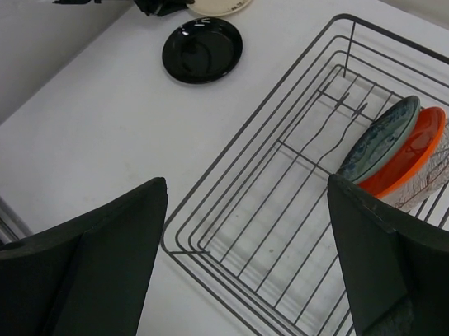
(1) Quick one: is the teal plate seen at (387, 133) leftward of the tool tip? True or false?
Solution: False.
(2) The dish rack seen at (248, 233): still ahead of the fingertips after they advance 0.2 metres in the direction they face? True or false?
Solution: False.
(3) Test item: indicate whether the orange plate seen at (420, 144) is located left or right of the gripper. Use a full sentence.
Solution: The orange plate seen at (420, 144) is positioned to the gripper's right.
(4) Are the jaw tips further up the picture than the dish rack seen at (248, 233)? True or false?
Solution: True.
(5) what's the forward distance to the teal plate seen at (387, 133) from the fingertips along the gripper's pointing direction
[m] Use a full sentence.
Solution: Along the gripper's pointing direction, the teal plate seen at (387, 133) lies ahead of the fingertips by 0.216 metres.
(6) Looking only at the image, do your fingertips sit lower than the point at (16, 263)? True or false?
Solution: False.
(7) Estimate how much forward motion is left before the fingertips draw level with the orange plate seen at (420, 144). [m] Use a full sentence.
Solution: Moving straight along its axis, the tool tip reaches the level of the orange plate seen at (420, 144) after 0.148 metres.
